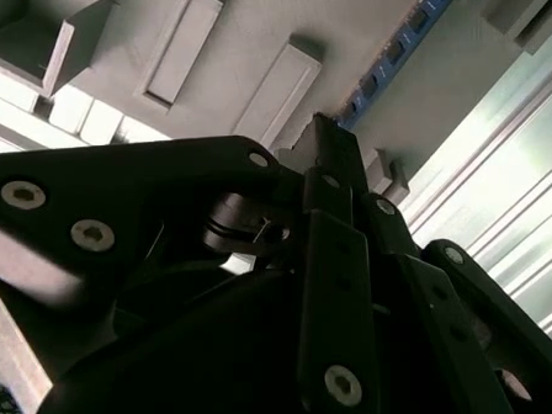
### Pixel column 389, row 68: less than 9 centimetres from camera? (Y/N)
N.

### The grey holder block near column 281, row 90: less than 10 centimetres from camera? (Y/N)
N.

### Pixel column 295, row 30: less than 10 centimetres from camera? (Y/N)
N.

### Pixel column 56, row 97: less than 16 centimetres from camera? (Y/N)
N.

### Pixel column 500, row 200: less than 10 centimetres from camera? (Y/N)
N.

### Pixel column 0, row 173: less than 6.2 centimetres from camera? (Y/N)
N.

